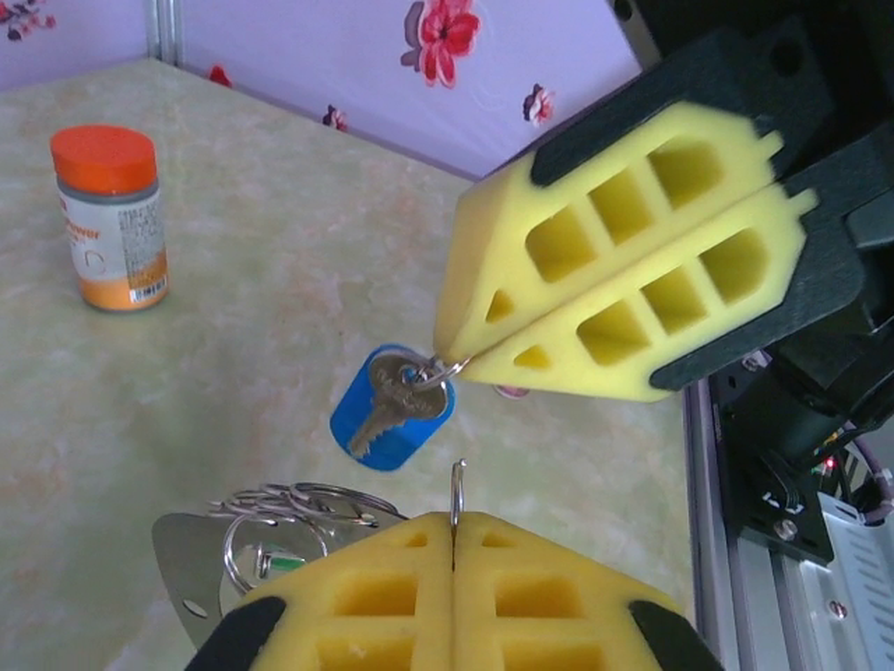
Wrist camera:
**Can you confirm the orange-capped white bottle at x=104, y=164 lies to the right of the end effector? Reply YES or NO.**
NO

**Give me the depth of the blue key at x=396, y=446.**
12.3 cm

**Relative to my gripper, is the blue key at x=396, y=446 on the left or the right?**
left

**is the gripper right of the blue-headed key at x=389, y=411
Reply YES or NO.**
YES

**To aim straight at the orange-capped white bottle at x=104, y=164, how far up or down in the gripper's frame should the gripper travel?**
up by 0.9 cm

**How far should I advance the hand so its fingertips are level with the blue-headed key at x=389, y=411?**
2.5 cm

